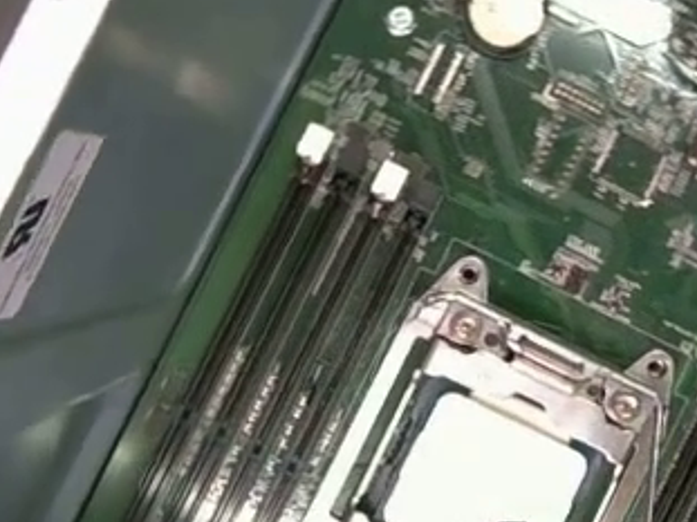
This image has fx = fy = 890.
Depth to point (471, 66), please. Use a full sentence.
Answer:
The distance between the lens and point (471, 66) is 23.3 centimetres.
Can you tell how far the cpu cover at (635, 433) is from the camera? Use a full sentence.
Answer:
The distance from the camera to the cpu cover at (635, 433) is 22.6 centimetres.
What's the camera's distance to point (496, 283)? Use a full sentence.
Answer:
Measured from the camera, point (496, 283) is 23.4 centimetres away.
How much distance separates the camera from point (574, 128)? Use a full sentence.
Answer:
The photo places point (574, 128) at a depth of 23.1 centimetres.
